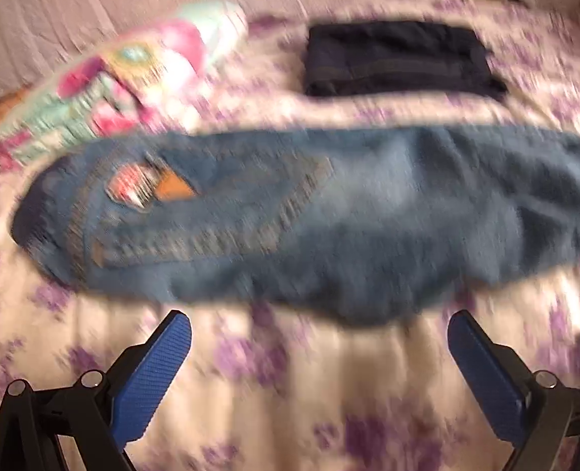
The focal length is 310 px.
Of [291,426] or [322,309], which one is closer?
[291,426]

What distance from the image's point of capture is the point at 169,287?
0.150m

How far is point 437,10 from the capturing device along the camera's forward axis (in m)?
0.415

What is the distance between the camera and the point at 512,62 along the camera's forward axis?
1.176 feet

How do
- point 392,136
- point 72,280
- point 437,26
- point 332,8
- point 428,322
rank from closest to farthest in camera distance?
1. point 428,322
2. point 72,280
3. point 392,136
4. point 437,26
5. point 332,8

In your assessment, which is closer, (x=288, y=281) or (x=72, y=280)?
(x=288, y=281)

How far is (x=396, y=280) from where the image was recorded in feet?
0.398

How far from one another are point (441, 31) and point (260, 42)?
1.185ft

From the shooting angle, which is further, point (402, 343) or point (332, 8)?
point (332, 8)

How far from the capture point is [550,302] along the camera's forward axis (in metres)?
0.115

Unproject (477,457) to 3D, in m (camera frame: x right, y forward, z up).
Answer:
(0.069, 0.081, -0.087)

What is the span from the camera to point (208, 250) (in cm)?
14.7

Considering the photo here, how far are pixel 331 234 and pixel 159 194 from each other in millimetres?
102

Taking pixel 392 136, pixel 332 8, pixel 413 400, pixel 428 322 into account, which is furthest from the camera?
pixel 332 8

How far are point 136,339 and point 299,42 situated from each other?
0.558 metres

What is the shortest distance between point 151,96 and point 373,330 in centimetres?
33.1

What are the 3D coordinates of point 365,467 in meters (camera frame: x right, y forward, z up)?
(0.026, 0.091, -0.088)

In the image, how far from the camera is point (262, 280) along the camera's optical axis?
0.140m

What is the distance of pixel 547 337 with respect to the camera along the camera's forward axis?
10.4cm

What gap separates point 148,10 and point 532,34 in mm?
845

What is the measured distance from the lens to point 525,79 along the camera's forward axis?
32.6cm

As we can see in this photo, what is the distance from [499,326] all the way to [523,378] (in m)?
0.069

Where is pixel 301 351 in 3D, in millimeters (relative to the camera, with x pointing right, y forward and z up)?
(4, 132, -51)
